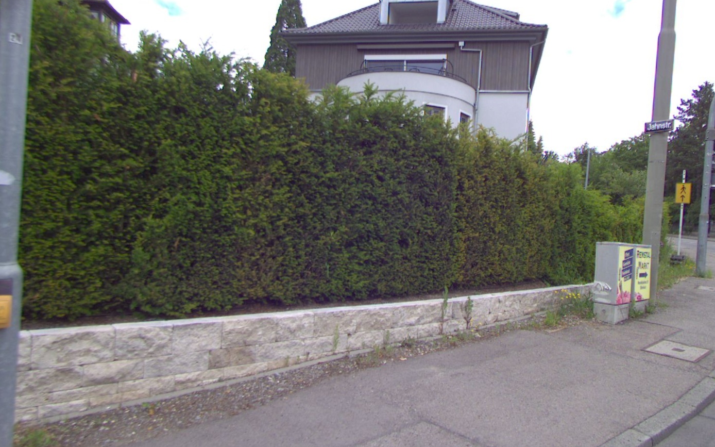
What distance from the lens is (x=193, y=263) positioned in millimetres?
4506

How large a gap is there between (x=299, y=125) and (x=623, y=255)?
16.2 feet

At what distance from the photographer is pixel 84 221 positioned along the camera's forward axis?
4.01 metres

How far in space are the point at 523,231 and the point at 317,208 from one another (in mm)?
3824

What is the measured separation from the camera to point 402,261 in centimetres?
607

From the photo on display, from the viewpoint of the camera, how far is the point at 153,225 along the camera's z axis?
4189 mm

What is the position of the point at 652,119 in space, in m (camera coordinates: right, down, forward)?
(4.97, -1.67, 8.39)

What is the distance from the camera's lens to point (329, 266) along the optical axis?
5.33m

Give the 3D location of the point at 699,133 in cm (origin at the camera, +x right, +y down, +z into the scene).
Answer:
(4016, -1008, 5821)

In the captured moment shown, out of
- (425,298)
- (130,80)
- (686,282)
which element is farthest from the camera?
(686,282)

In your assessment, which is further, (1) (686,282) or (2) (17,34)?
(1) (686,282)

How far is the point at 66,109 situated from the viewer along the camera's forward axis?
397cm

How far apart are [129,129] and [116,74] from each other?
1.41 feet

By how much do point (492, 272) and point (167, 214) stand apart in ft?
15.6

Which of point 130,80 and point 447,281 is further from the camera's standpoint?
point 447,281

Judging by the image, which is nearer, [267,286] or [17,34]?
[17,34]

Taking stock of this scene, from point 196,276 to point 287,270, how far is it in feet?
2.94

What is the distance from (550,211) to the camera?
842 cm

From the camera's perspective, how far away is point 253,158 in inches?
189

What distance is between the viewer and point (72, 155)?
3.97 metres

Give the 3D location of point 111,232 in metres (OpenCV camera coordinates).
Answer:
(-1.90, 0.07, 4.05)

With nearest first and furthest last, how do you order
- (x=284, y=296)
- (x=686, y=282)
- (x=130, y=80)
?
(x=130, y=80) → (x=284, y=296) → (x=686, y=282)

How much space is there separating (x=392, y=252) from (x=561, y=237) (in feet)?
14.0
